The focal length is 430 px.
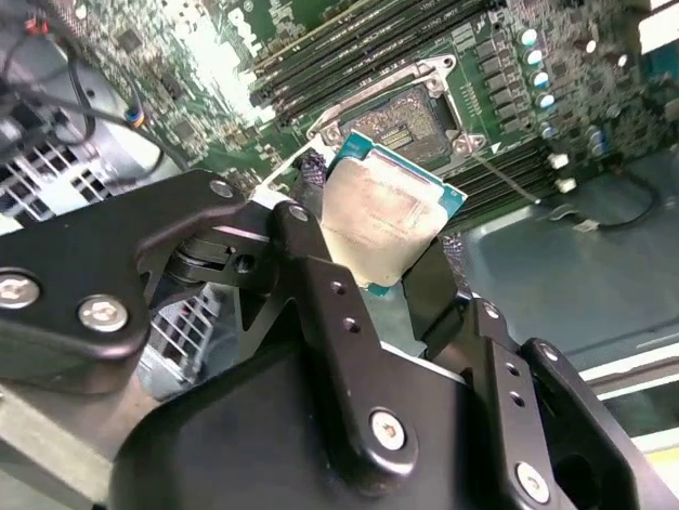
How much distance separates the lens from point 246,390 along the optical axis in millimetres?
64

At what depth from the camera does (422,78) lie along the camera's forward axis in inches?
10.15

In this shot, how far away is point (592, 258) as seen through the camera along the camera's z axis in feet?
0.82

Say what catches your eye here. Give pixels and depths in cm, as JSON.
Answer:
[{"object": "chip", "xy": [386, 211], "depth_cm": 14.2}]

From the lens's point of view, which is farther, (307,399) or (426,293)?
(426,293)

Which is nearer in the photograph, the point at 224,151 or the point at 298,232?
the point at 298,232

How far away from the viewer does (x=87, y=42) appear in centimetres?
25.5

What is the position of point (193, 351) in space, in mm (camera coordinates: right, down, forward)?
(-114, 75, 334)

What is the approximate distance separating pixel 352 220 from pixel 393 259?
0.072ft

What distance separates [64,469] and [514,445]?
69 mm

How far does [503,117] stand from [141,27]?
0.737 feet

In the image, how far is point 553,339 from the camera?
223 millimetres

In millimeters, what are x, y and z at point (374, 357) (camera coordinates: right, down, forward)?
(6, 18, 74)

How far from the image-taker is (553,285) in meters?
0.25

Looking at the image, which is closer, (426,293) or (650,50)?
(426,293)

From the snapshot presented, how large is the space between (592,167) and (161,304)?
0.30 meters

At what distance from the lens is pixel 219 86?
0.27 metres

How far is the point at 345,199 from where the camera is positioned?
0.460ft
